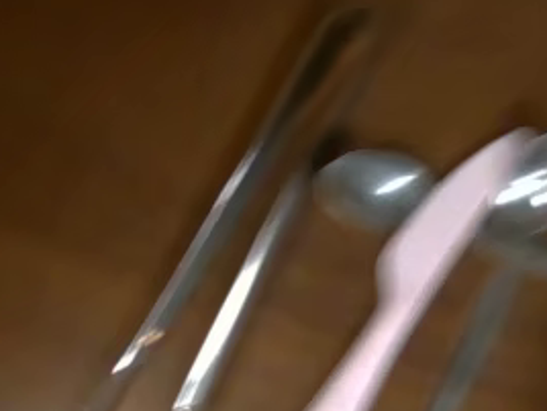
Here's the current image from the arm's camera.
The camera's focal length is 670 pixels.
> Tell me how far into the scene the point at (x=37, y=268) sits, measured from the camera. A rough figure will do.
around 0.32 metres
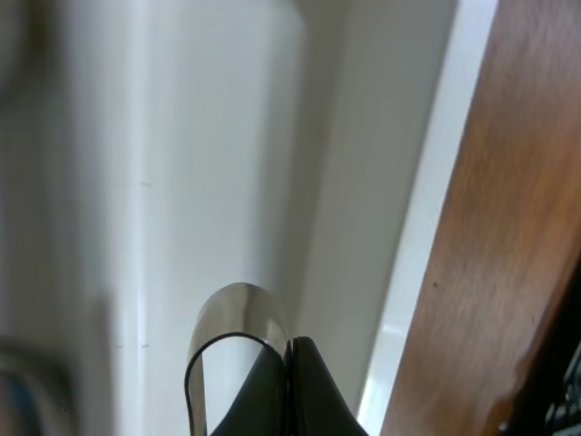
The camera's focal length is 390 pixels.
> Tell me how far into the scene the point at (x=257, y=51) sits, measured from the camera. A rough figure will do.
around 0.14 metres
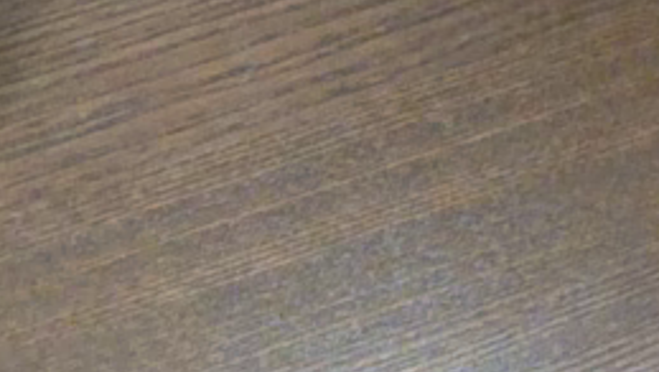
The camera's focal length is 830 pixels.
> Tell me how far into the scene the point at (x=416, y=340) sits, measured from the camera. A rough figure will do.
around 0.23 metres
